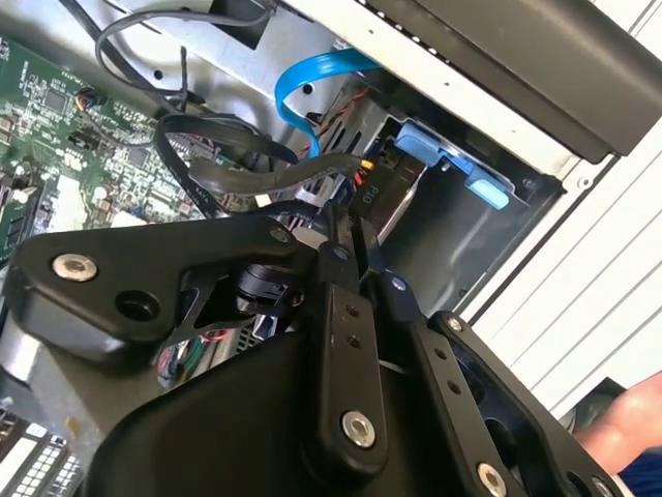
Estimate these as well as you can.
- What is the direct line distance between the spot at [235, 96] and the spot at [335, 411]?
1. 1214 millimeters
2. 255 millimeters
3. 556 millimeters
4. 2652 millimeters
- 2
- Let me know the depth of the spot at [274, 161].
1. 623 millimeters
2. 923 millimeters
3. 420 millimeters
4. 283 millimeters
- 4
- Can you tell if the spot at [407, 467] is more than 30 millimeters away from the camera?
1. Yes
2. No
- 1
